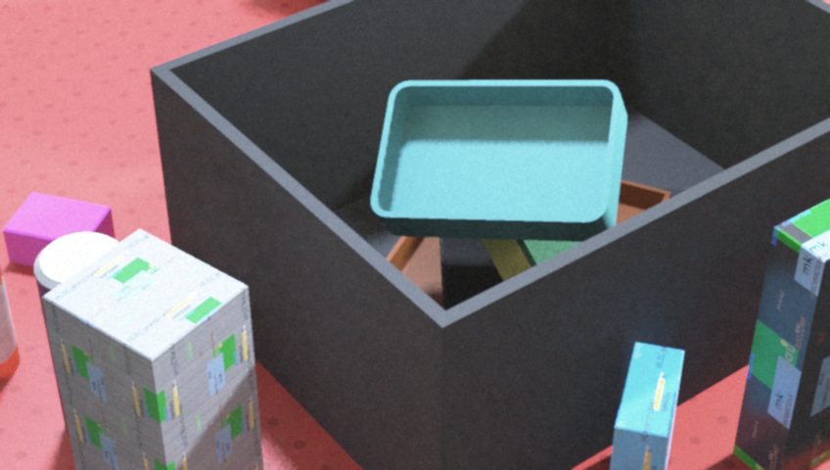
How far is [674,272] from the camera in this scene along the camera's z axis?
0.898 m

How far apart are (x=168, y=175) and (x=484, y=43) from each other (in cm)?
26.3

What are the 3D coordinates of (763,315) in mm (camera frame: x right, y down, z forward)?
(196, 45, 878)

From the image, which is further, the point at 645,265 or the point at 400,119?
the point at 400,119

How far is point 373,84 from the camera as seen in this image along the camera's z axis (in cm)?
109.2

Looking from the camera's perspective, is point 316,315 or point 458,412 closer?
point 458,412

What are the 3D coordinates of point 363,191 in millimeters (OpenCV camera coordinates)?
(-38, -32, 1143)

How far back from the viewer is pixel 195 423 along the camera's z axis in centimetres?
79.2

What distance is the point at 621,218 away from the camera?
43.93 inches

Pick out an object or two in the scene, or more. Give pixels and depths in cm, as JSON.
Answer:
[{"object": "tray", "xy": [501, 160], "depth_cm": 97.5}, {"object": "box", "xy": [647, 409], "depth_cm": 85.6}]

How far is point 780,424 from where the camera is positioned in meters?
0.902

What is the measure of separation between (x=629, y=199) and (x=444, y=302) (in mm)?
196

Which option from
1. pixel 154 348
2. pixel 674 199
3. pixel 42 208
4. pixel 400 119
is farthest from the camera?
pixel 42 208

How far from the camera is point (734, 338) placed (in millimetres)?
983

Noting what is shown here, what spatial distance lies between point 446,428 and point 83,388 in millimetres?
192

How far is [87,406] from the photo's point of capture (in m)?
0.807

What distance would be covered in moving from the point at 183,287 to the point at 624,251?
0.243 metres

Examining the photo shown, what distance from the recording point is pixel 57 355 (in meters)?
0.798
